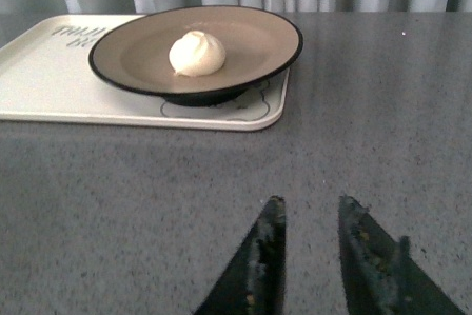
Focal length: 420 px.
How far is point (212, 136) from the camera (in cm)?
39.6
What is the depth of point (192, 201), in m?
0.321
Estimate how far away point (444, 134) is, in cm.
38.5
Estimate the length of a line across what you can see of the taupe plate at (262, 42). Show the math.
True size ≈ 21.6 cm
Edges: (90, 55), (297, 55)
Apparent size = 297 − 90 = 207 px
